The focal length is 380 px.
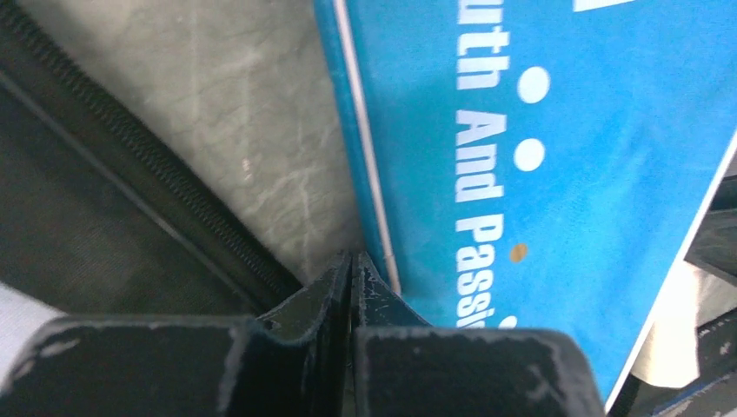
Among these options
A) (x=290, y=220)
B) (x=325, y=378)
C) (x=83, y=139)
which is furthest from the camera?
(x=290, y=220)

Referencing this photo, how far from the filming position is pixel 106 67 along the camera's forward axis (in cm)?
10.5

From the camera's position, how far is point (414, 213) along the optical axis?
0.13 metres

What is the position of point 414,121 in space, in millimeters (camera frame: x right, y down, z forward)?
(15, -29, 120)

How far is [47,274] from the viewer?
97 mm

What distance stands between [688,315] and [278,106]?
201mm

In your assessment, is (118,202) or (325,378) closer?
(325,378)

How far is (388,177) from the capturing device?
12.5 centimetres

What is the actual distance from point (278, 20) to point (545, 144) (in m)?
0.10

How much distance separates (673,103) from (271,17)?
0.465ft

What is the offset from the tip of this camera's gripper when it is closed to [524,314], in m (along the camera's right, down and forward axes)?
(0.072, 0.027, 0.008)

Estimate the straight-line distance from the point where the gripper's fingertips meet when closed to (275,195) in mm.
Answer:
38

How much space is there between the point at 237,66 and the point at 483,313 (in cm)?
12.8

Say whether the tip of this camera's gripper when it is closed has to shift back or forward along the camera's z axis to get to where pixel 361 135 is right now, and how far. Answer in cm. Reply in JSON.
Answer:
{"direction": "back", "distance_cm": 3.0}

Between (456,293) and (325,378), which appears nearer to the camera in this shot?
(325,378)

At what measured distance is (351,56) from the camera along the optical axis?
0.363ft

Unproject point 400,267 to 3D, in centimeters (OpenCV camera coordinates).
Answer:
(1.2, 2.1, 13.7)

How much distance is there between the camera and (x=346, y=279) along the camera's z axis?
0.11 meters

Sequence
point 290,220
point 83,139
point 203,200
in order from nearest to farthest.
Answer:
point 83,139
point 203,200
point 290,220

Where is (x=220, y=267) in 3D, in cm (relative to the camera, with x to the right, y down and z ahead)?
(-4.6, 1.7, 11.6)

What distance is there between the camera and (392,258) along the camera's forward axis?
0.443ft

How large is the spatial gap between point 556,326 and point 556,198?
6.0 cm

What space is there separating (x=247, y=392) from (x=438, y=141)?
0.10 m

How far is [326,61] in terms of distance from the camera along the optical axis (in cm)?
12.3

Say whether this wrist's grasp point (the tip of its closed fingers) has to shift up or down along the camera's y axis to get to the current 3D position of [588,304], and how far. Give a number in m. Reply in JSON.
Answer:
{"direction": "down", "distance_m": 0.023}

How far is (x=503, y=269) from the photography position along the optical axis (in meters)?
0.15
